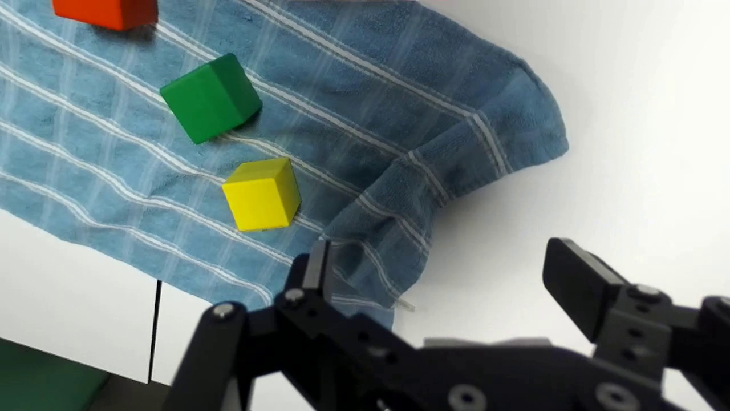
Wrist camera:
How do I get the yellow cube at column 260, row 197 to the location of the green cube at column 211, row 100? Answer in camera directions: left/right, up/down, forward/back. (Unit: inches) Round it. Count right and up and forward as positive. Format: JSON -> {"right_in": -1, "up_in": 3, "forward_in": -2}
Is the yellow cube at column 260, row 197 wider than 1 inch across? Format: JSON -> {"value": true}
